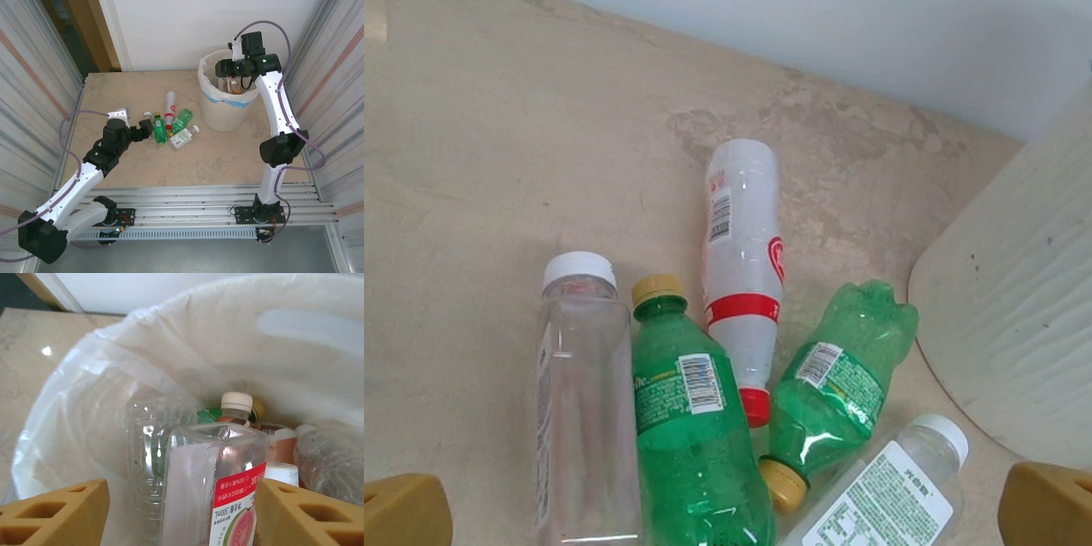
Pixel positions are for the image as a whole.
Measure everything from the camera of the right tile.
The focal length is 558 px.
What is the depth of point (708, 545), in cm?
25.0
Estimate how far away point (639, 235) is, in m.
0.398
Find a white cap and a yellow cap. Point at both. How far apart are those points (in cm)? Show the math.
White cap: at (579, 267), depth ≈ 30.2 cm
Yellow cap: at (785, 487), depth ≈ 29.7 cm
Difference across the image ≈ 16.2 cm
Depth difference = 30.2 - 29.7 = 0.5 cm
Total distance = √(difference across the image² + depth difference²) = √(16.2² + 0.5²) = 16.2 cm
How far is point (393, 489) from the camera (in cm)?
8.4
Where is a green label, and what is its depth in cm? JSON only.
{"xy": [877, 522], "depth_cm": 29.6}
